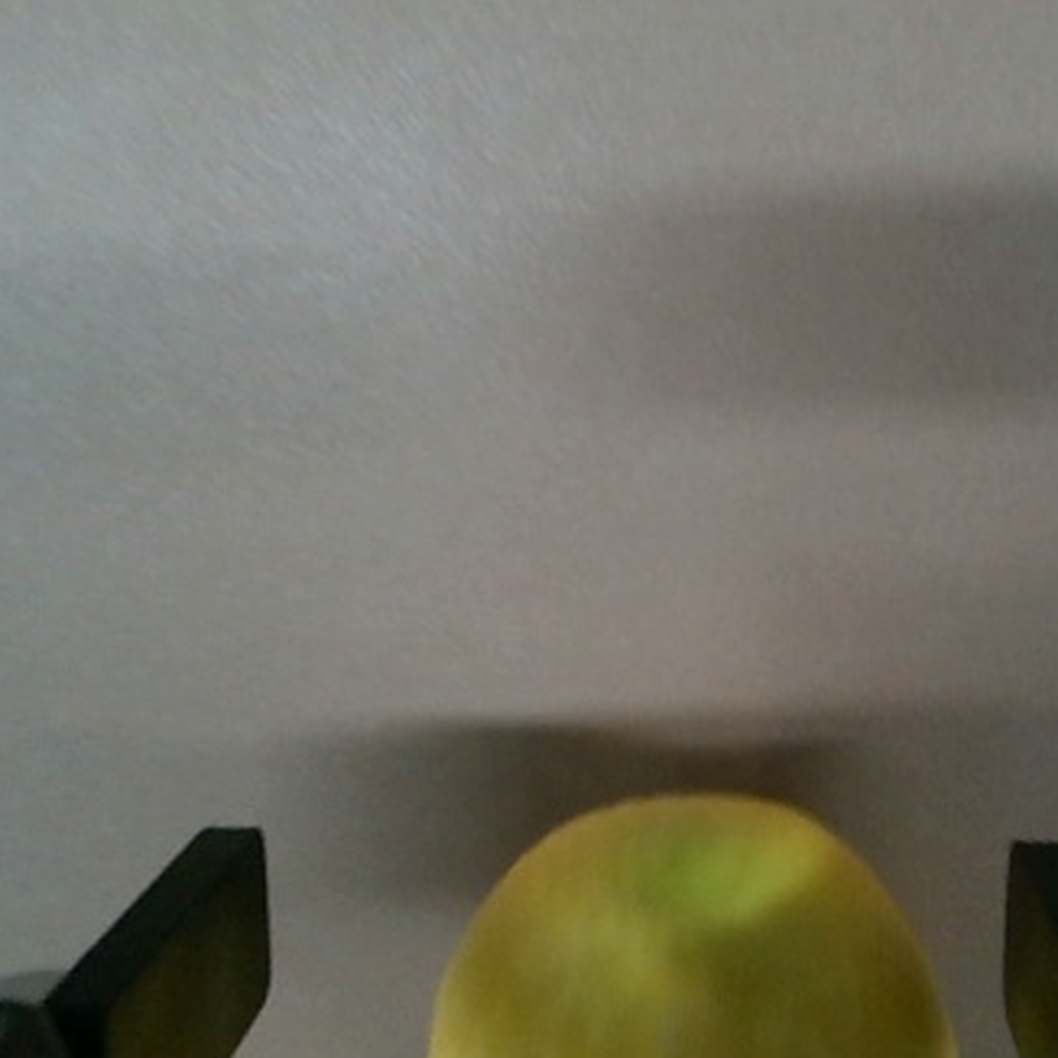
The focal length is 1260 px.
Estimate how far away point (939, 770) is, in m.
0.182
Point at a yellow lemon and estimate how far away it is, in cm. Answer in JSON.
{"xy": [689, 997], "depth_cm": 13.7}
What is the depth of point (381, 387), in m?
0.177
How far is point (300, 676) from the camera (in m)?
0.183
